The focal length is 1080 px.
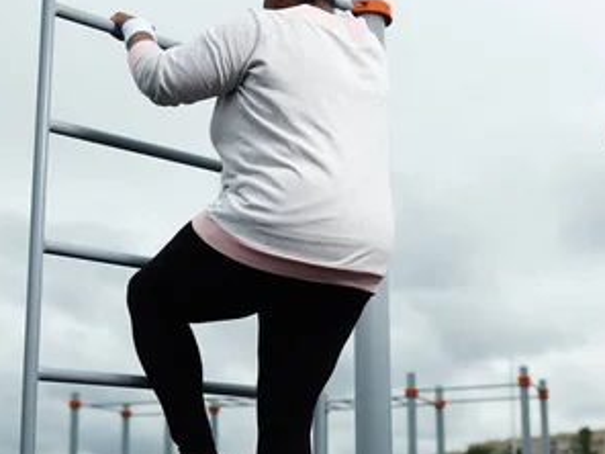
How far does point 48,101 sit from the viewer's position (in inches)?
84.9

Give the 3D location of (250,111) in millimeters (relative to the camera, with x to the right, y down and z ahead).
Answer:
(-93, -209, 2005)

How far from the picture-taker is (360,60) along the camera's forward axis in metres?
2.14

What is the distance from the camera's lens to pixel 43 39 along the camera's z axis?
2197mm

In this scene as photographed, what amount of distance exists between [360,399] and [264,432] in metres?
0.60

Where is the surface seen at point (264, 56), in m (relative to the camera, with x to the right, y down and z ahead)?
(-0.07, -0.31, 2.01)

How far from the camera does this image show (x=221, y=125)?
2.06m

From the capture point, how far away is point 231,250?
1929 mm

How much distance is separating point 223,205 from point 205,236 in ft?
0.21

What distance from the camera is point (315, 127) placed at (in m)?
1.99

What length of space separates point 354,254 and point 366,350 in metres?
0.63

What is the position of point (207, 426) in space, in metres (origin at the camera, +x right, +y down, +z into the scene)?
(-0.18, 0.39, 2.11)

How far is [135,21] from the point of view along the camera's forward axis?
2197mm

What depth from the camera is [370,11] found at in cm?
274

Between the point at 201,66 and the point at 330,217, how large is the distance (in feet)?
1.17

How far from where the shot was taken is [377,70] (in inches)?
85.8

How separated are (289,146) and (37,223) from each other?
1.66 ft

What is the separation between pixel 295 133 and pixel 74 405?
1020 cm
